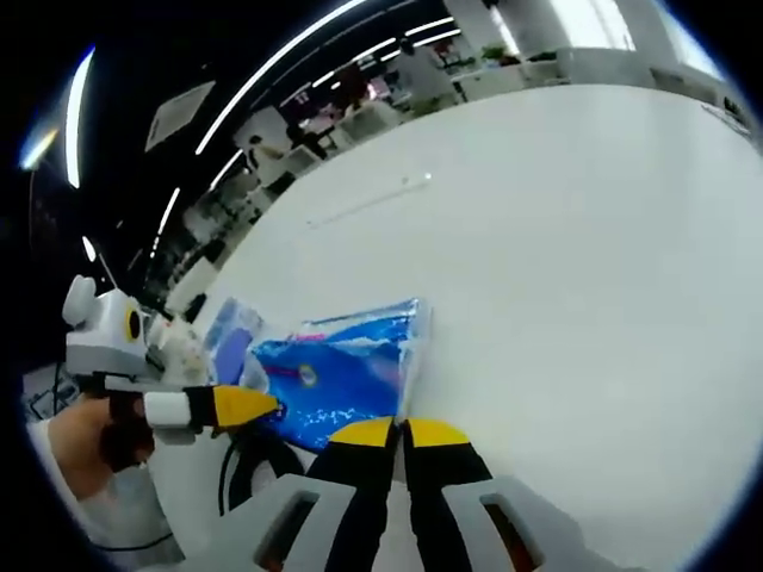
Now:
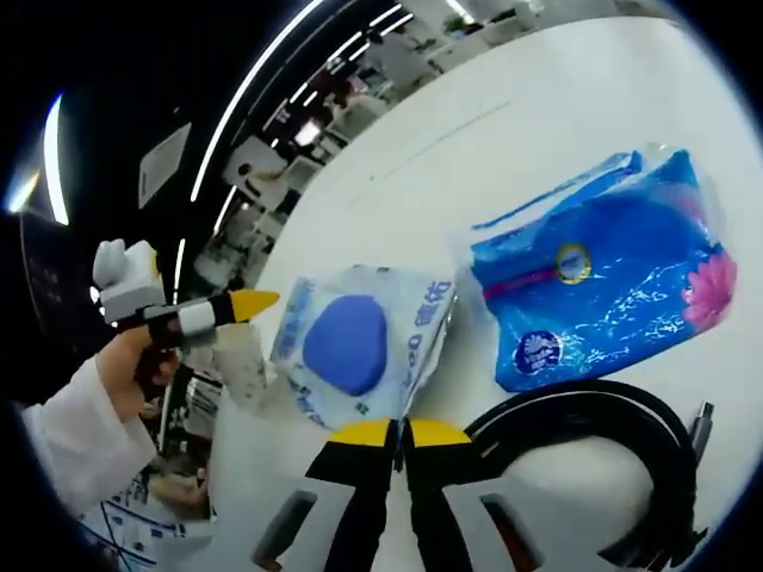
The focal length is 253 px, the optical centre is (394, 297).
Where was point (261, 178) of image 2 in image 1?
[265, 152]
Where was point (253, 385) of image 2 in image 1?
[185, 364]
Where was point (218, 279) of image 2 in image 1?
[202, 235]
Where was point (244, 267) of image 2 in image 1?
[229, 231]
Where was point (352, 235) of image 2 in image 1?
[273, 273]
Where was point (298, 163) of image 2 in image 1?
[299, 151]
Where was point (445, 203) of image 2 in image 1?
[314, 283]
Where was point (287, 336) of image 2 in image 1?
[211, 338]
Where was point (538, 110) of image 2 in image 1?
[430, 208]
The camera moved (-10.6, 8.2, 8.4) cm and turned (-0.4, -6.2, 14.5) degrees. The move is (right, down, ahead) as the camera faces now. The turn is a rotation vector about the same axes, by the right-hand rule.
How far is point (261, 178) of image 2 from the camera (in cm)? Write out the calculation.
Same point in image 1: (265, 152)
Lens distortion: too large to triangulate
Depth by eye ≈ 256.3 cm
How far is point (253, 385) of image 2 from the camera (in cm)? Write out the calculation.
Same point in image 1: (185, 364)
Lens distortion: too large to triangulate
Depth by eye ≈ 24.1 cm
